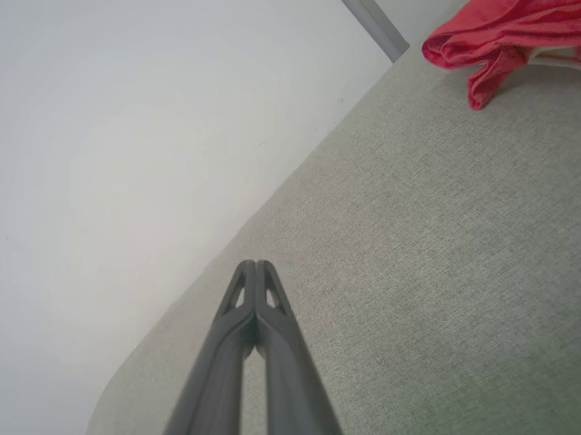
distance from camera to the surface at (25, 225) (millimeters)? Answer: 393
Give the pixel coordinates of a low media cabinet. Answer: no low media cabinet in view
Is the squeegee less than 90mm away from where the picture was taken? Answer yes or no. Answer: can't see any squeegee
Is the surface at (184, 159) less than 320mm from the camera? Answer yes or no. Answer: no
